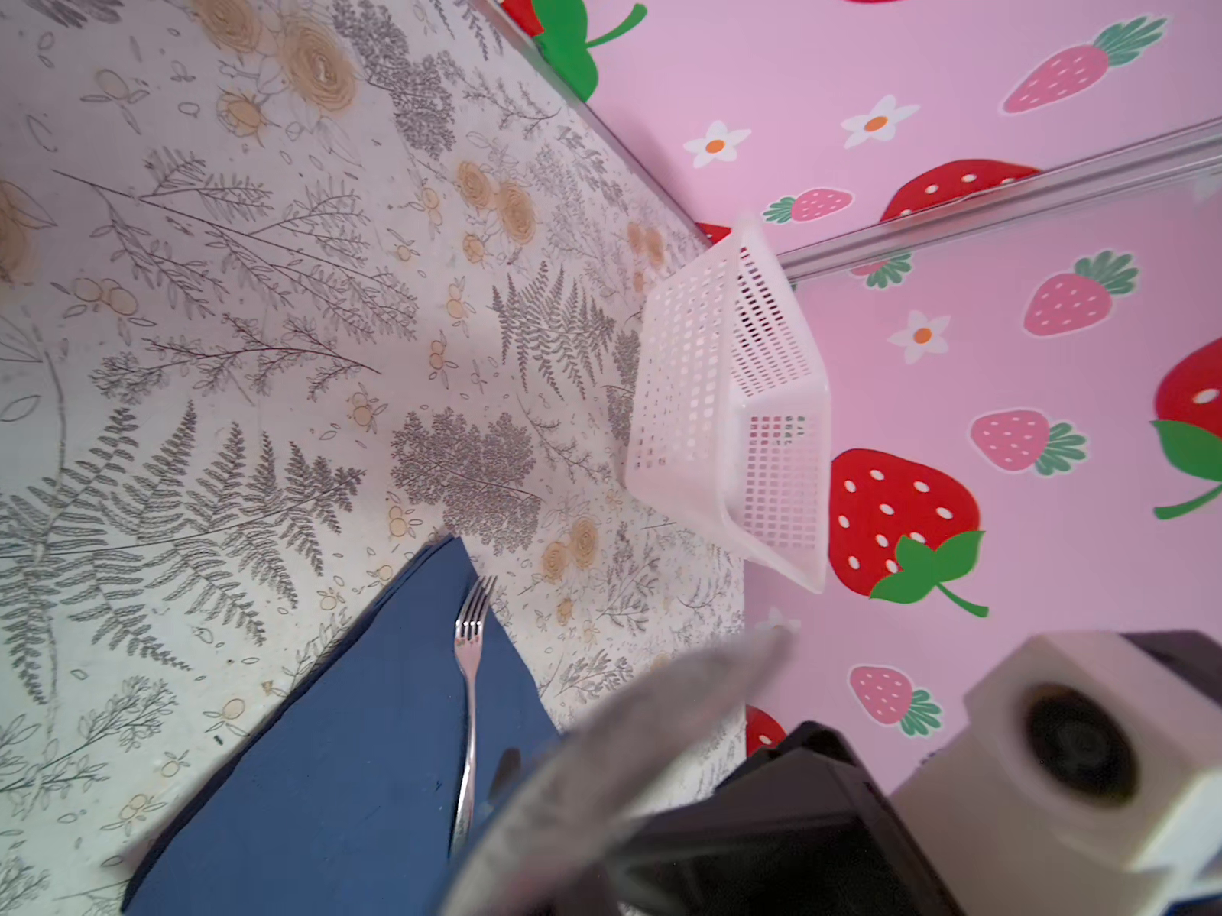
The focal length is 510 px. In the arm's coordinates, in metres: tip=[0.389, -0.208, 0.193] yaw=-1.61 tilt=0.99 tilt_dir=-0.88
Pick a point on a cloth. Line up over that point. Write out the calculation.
Cloth: pixel (324, 815)
Spot straight below the gripper: (196, 652)
Error right in the picture ≈ 0.059 m
Error up in the picture ≈ -0.080 m
Picture right, in the arm's axes = (cos(yaw), sin(yaw)) = (cos(-1.61), sin(-1.61)) = (-0.039, -0.999)
Picture up, in the arm's axes = (-sin(yaw), cos(yaw)) = (0.999, -0.039)
Move = error right · picture right + error up · picture up = 0.059 · (-0.039, -0.999) + (-0.080) · (0.999, -0.039) = (-0.082, -0.056) m
Goal = tip + move = (0.389, -0.208) + (-0.082, -0.056) = (0.307, -0.264) m
Length of the move = √((-0.082)² + (-0.056)²) = 0.099 m
Lined up before the move (within 0.02 m)? 0.099 ≥ 0.02, so no
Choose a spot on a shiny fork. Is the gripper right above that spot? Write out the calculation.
Shiny fork: pixel (477, 602)
Spot straight below the gripper: (196, 652)
Error right in the picture ≈ 0.151 m
Error up in the picture ≈ 0.008 m
Picture right, in the arm's axes = (cos(yaw), sin(yaw)) = (cos(-1.61), sin(-1.61)) = (-0.039, -0.999)
Picture up, in the arm's axes = (-sin(yaw), cos(yaw)) = (0.999, -0.039)
Move = error right · picture right + error up · picture up = 0.151 · (-0.039, -0.999) + 0.008 · (0.999, -0.039) = (0.002, -0.151) m
Goal = tip + move = (0.389, -0.208) + (0.002, -0.151) = (0.391, -0.359) m
Length of the move = √(0.002² + (-0.151)²) = 0.151 m
Lined up (within 0.02 m)? 0.151 ≥ 0.02, so no
